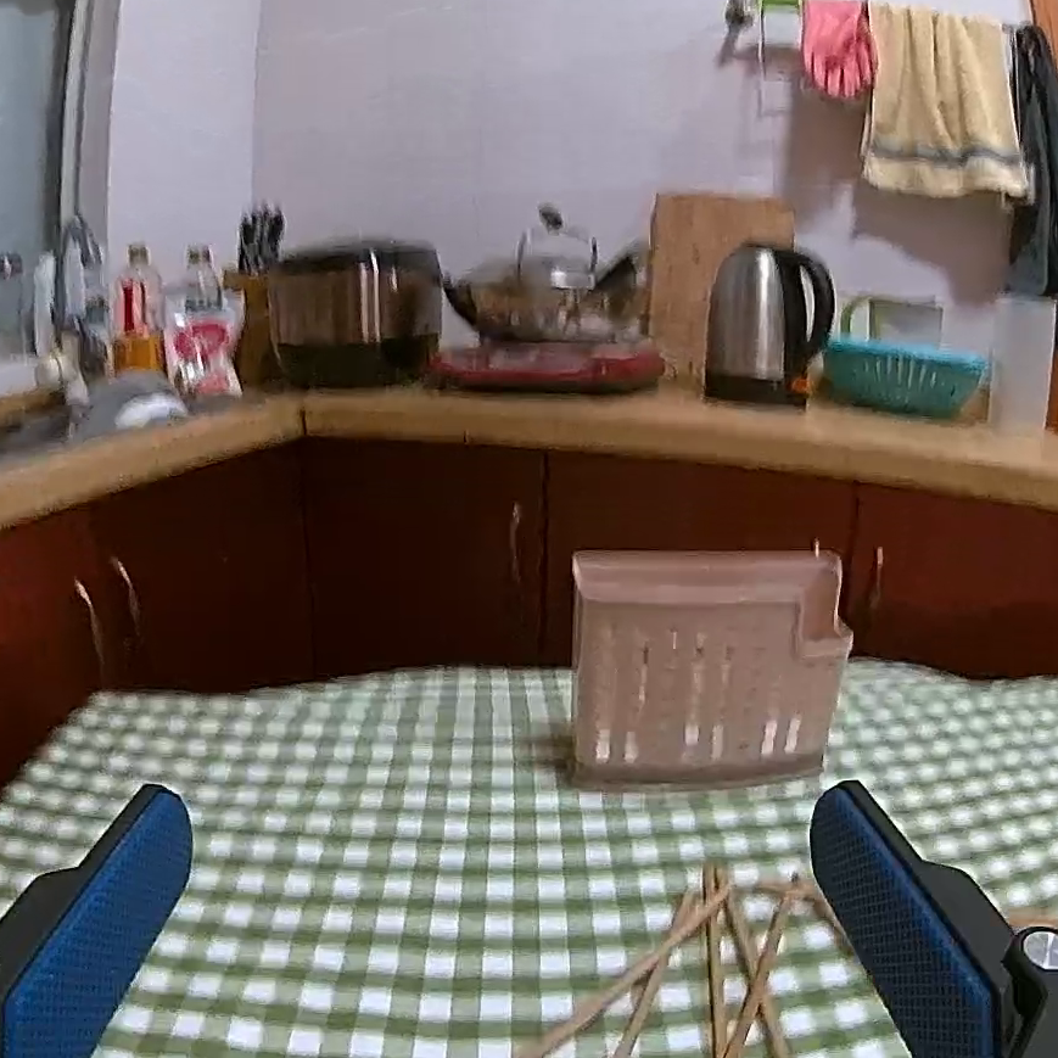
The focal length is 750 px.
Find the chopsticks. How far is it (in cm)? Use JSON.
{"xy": [721, 1056], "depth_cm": 27.7}
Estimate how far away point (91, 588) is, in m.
0.694
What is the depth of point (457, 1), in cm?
122.4
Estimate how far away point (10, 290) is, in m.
1.096
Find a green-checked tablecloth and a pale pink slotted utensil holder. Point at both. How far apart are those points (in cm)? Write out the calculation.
Green-checked tablecloth: pixel (320, 845), depth ≈ 43.0 cm
Pale pink slotted utensil holder: pixel (704, 669), depth ≈ 44.8 cm
Offset across the image ≈ 25.8 cm
Depth offset = 44.8 - 43.0 = 1.8 cm
Distance = √(offset across the image² + depth offset²) = √(25.8² + 1.8²) = 25.9 cm
